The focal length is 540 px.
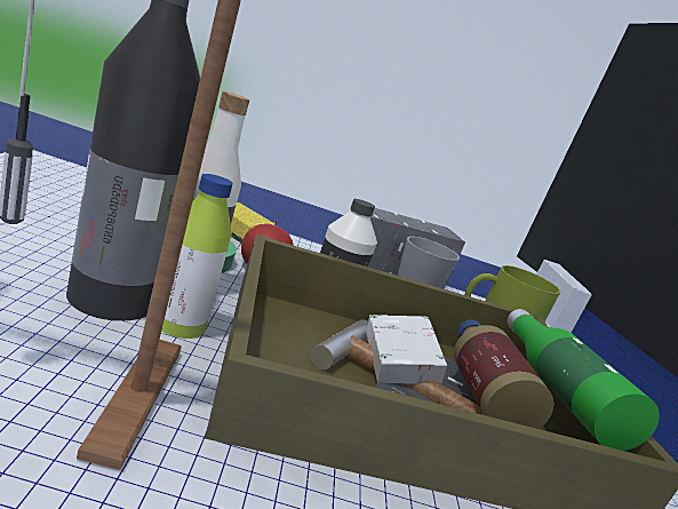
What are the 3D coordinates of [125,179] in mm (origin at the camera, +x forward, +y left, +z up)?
(473, 191, 67)

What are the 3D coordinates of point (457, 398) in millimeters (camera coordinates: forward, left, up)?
(550, -122, -149)

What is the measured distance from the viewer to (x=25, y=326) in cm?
46.6

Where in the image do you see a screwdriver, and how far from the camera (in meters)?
(16,171), 0.360 meters

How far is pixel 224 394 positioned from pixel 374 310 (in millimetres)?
335

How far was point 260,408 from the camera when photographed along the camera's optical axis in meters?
0.405

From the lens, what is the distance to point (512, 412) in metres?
0.506

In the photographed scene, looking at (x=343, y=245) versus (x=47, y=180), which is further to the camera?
(x=47, y=180)

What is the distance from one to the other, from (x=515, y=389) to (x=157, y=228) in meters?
0.368

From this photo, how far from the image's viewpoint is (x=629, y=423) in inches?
19.21

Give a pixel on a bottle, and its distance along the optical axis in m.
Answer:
(135, 160), 0.469 m

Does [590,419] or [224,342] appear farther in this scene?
[224,342]

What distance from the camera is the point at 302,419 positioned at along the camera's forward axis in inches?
16.20

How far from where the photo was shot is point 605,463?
44.8 centimetres

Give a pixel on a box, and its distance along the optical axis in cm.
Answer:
[405,349], 56.6 cm

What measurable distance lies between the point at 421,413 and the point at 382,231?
442mm

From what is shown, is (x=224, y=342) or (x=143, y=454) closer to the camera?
(x=143, y=454)

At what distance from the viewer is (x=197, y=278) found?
513mm

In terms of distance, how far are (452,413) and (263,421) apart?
0.149 metres

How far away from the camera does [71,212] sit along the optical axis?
2.416 ft
